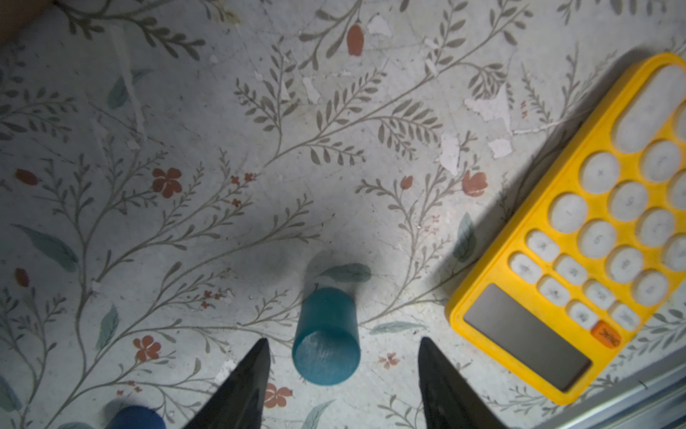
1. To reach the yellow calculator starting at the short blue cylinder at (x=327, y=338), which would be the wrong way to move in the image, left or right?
left
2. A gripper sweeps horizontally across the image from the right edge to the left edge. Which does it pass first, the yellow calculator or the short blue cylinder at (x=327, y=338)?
the yellow calculator
